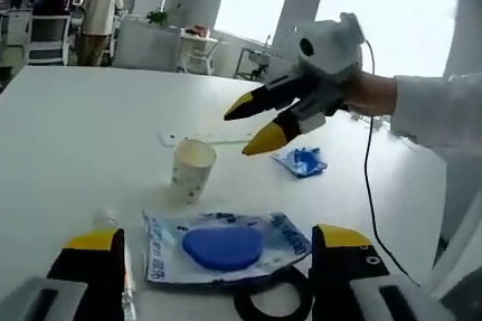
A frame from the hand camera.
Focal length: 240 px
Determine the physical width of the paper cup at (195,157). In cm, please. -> Roughly 5.6 cm
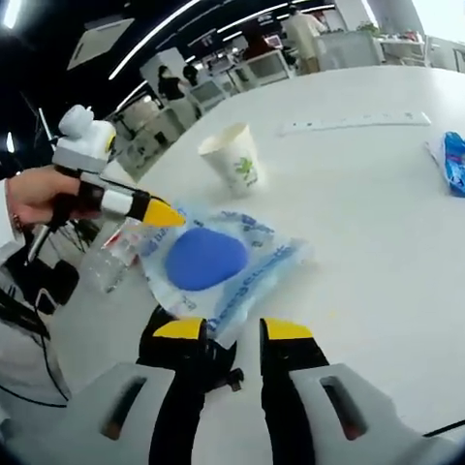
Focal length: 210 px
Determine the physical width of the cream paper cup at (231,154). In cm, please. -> Roughly 5.6 cm
